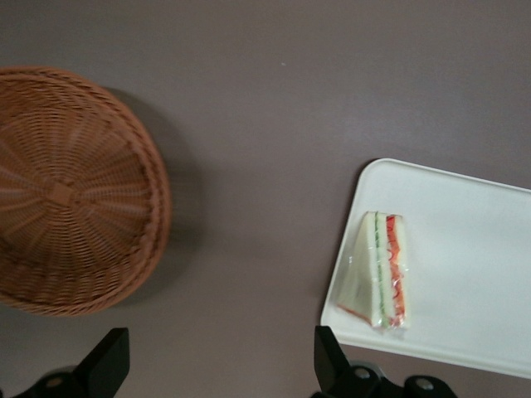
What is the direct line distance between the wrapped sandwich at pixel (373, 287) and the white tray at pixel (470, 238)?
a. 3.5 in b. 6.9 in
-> b.
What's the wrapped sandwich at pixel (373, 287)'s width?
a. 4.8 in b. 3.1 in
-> b.
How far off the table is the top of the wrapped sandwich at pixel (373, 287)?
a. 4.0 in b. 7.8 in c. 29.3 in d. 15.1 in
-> a.
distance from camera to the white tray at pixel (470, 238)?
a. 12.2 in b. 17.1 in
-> b.
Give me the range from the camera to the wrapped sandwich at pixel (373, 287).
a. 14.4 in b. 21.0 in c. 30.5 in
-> a.
